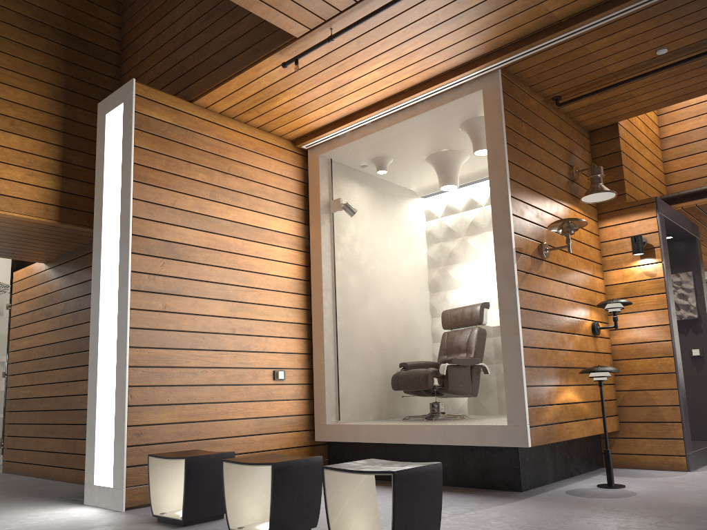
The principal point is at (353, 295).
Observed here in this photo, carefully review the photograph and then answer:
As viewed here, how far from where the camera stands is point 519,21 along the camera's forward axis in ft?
13.0

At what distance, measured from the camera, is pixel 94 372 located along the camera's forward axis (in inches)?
177

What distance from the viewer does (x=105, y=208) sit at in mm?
4631

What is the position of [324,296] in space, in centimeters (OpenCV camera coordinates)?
(-26, 1, 548)

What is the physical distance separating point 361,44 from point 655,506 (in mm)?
3457

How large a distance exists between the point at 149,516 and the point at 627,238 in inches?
175

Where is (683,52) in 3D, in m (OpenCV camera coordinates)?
(2.38, -1.76, 4.41)

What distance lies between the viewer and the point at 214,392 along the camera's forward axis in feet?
15.4

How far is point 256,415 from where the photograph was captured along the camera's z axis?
4.96 meters

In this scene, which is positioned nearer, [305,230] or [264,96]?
[264,96]

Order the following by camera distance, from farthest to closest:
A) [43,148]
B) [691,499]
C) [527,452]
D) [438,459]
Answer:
[43,148], [438,459], [527,452], [691,499]

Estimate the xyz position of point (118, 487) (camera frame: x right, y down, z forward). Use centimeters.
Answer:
(-158, 129, 410)

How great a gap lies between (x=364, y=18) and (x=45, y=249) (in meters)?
4.00

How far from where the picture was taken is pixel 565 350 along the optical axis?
4.73 meters

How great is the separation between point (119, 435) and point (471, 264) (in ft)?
12.6

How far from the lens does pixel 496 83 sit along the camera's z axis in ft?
14.7

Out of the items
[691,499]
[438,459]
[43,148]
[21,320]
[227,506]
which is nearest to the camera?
[227,506]

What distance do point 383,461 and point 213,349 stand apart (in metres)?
2.23

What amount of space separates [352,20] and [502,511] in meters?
3.17

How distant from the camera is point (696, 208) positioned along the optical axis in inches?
254

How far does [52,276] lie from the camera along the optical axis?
6385 millimetres

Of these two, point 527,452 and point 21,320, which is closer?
point 527,452

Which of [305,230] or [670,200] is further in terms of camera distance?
[670,200]
